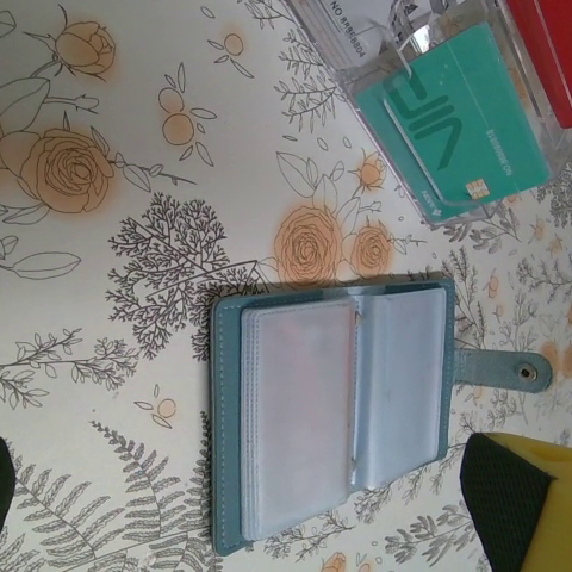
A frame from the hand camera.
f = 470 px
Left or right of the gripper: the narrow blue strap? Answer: right
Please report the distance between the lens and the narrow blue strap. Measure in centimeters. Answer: 25.1
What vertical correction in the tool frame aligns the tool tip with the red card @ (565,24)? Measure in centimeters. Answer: 8.6 up
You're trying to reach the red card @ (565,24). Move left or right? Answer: right
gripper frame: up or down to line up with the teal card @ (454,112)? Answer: up
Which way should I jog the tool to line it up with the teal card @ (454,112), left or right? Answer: right
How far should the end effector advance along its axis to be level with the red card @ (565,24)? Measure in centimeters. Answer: 14.9
